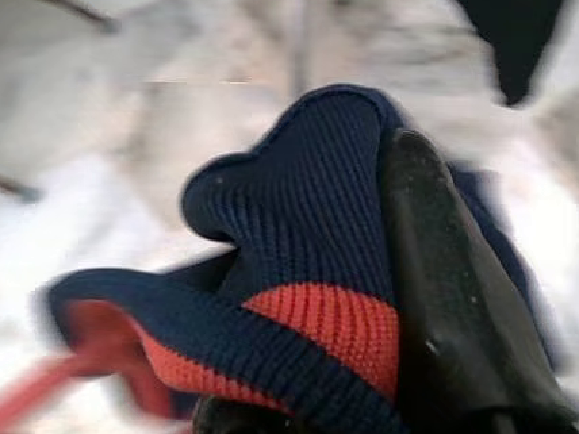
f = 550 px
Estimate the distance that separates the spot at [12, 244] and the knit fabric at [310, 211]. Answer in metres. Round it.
I get 1.06 m.
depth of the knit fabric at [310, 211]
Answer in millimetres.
Roughly 65 mm.
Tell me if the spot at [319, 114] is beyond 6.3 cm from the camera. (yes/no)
Yes.
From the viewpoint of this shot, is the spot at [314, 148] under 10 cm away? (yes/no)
Yes.
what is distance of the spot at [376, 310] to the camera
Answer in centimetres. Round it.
6 cm from the camera.
